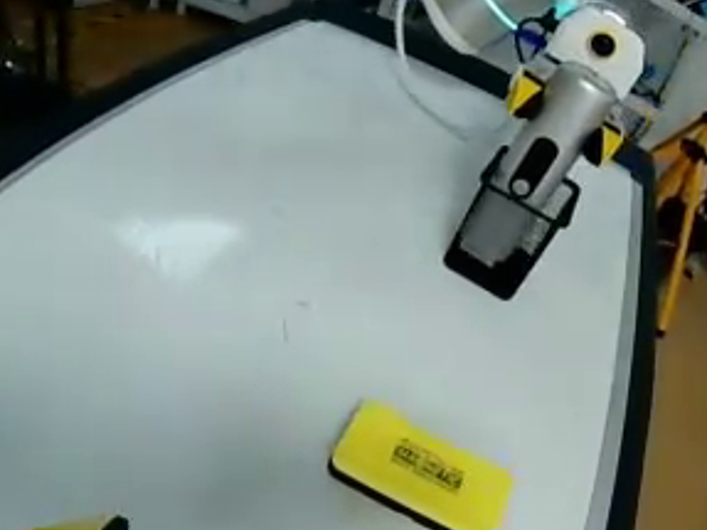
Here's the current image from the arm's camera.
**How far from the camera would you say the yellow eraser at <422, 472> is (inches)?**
approx. 12.0 inches

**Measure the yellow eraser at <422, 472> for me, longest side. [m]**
approx. 0.111 metres

